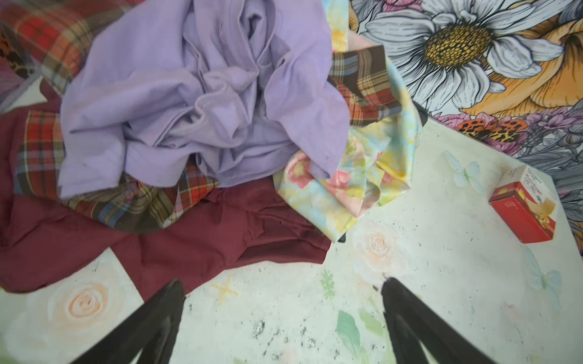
Q1. Shift the hand to face the plaid cloth at pixel (359,75): how much over and up or down? A rough figure will do.
A1. Right: 117 mm; up: 76 mm.

Q2. How big is the sideways gap from the hand to the lavender garment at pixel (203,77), and which way? A rough figure will do.
A2. Left: 67 mm.

Q3. How far does the hand need to go straight ahead to be even with the lavender garment? A rough figure will do.
A3. 133 mm.

Q4. Give the up/down error between the gripper's forward axis and the lavender garment, measured in the wrist camera view. A rough figure will do.
A4. Up: 79 mm.

Q5. How far forward until the jaws are level with the plaid cloth at pixel (359,75)? A rough figure will do.
A5. 275 mm.

